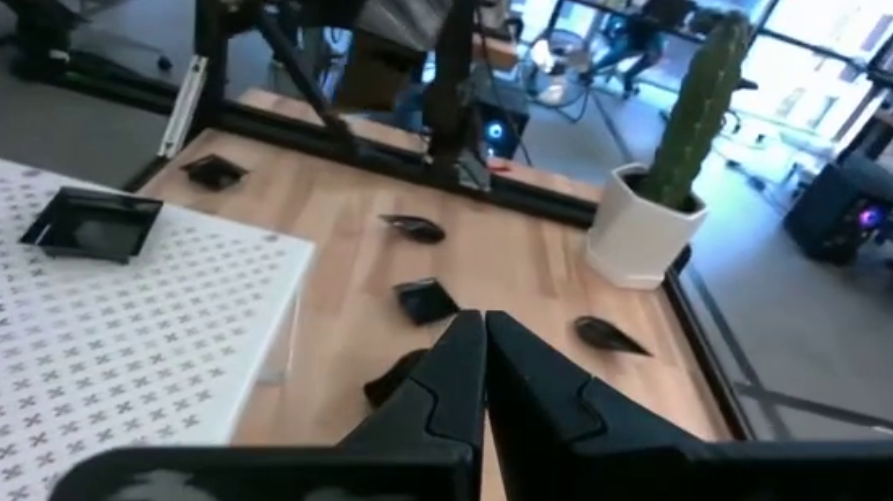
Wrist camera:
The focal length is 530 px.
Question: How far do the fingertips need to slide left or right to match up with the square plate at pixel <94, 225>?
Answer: 23.5 cm left.

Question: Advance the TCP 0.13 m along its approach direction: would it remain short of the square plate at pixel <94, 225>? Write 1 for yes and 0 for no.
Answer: 1

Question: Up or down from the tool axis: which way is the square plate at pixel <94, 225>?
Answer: Down.

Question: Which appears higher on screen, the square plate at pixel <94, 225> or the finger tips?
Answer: The square plate at pixel <94, 225>.

